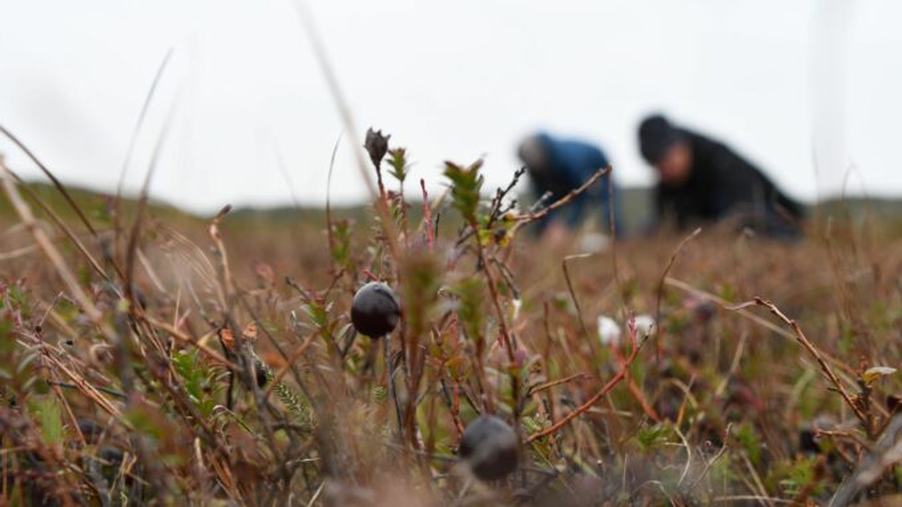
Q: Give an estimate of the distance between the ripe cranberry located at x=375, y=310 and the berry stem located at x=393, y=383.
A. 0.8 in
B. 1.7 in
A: A
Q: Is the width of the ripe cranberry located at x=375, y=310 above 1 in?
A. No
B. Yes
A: A
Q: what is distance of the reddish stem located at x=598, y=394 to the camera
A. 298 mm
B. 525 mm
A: A
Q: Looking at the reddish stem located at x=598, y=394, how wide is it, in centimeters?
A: 0.2 cm.
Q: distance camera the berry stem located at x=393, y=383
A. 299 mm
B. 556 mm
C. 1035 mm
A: A
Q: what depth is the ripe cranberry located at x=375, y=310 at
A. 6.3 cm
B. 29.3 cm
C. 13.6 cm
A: B
